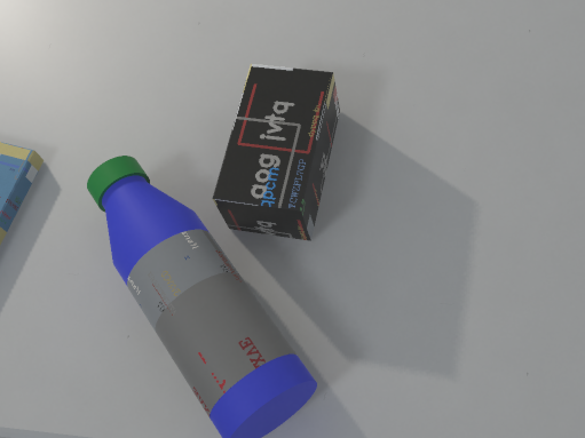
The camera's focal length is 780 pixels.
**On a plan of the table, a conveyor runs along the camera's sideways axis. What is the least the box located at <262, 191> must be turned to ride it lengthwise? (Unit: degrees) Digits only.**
78

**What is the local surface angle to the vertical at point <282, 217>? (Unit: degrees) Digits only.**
0

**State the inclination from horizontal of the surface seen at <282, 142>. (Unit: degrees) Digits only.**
0

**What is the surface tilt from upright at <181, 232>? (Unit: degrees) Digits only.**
58

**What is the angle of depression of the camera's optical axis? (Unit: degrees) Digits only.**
65

